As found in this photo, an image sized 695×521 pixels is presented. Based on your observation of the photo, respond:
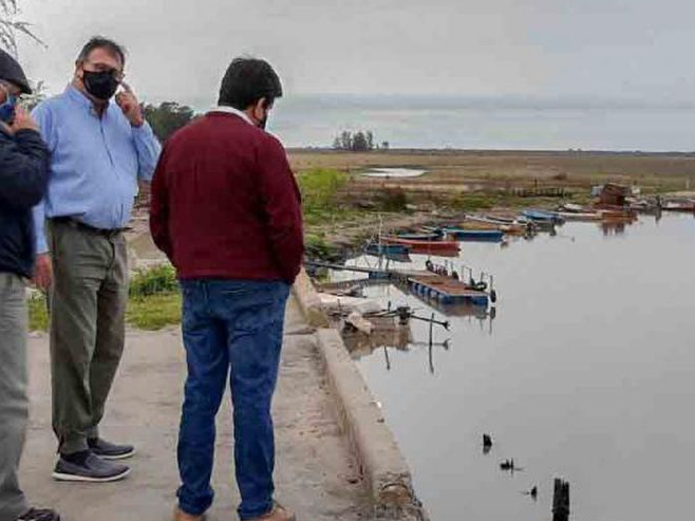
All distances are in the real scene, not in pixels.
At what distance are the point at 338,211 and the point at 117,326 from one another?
2434 inches

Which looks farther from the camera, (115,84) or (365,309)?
(365,309)

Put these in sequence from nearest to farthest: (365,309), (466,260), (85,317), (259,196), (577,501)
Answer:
(259,196)
(85,317)
(577,501)
(365,309)
(466,260)

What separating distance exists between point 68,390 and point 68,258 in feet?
2.08

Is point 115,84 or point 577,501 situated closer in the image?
point 115,84

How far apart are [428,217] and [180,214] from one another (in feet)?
217

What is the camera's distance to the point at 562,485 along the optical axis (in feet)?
51.8

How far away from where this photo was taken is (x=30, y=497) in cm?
502

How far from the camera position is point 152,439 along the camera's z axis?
6.12 m

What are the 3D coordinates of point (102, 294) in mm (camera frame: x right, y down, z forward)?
(-1186, 160, 5305)

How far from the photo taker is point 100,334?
5.34 metres

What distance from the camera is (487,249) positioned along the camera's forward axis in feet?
196

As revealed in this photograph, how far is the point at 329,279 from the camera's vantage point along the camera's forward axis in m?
40.3

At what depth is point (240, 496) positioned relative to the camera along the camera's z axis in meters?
4.68

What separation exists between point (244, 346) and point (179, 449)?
58 cm

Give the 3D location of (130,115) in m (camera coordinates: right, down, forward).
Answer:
(-1.05, -0.71, 5.24)

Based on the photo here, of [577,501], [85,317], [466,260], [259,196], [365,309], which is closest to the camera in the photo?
[259,196]

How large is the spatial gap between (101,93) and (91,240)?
2.24 feet

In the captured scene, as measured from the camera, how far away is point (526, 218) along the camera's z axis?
7379cm

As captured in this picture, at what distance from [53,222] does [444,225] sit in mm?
61437

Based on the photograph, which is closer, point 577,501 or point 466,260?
point 577,501

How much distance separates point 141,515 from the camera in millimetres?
4781

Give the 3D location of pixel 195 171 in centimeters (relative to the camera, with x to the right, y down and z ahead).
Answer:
(-61, -36, 435)
